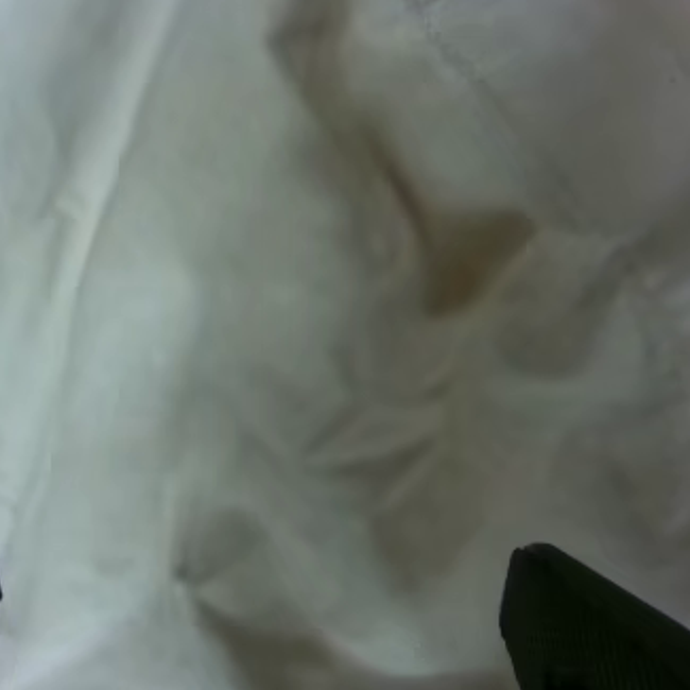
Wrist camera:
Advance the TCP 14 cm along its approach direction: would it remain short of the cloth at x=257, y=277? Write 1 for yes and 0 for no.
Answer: 0
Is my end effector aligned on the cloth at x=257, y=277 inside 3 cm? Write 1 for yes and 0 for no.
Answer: 1
